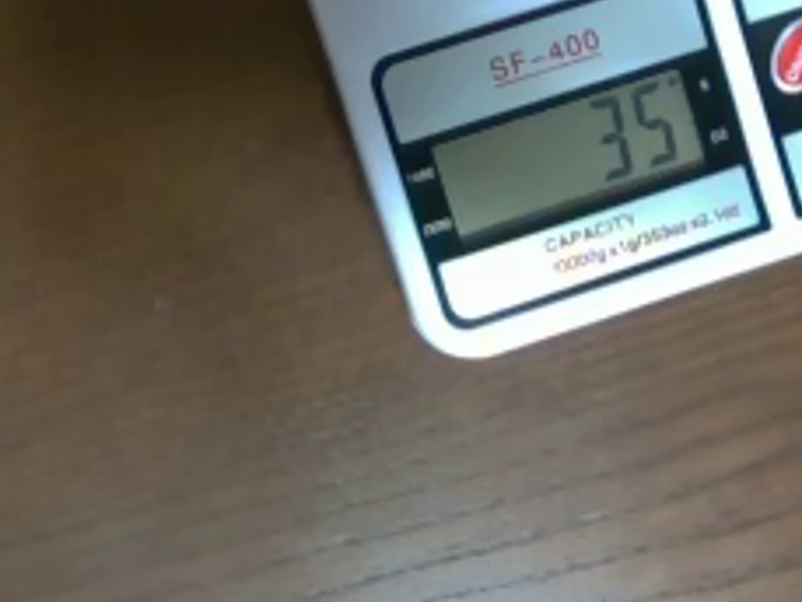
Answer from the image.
> How far does the camera sit from the white scale (inches)?
8.8 inches
> How far into the scene is the display, counting from the camera (inches)?
8.8 inches
> How long does the display measure from end to end (inches)?
2.0 inches
> Determine the physical width of the display. (in inches)
0.8 inches
